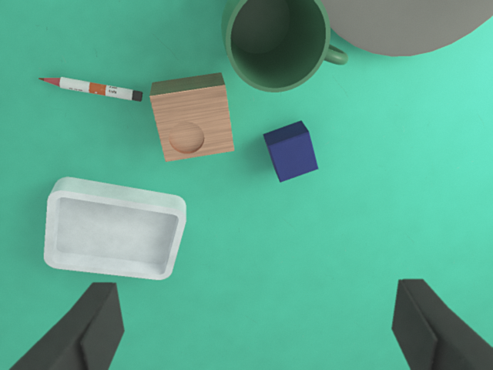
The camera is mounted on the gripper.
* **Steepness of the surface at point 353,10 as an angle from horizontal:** 19 deg
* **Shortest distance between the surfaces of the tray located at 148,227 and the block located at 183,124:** 65 millimeters
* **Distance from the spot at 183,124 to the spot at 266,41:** 118 millimeters
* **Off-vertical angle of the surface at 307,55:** 1 deg
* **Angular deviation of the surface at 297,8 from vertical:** 7 deg
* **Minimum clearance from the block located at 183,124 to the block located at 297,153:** 38 millimeters
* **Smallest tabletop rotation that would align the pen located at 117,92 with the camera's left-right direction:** 14 deg
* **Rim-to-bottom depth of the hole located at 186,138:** 5 millimeters
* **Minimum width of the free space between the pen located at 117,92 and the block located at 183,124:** 11 millimeters
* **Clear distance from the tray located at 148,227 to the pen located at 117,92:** 105 millimeters
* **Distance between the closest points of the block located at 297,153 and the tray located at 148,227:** 117 millimeters
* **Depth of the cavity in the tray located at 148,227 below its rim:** 20 millimeters
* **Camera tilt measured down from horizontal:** 57 deg
